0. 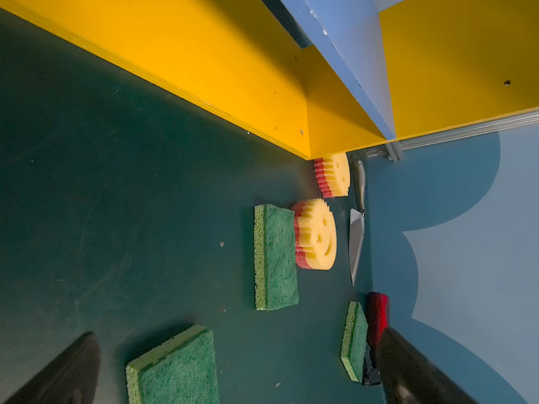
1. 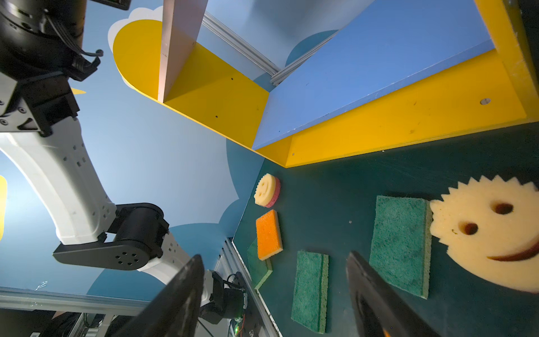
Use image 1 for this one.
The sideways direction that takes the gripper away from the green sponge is left.
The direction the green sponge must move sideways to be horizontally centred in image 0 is right.
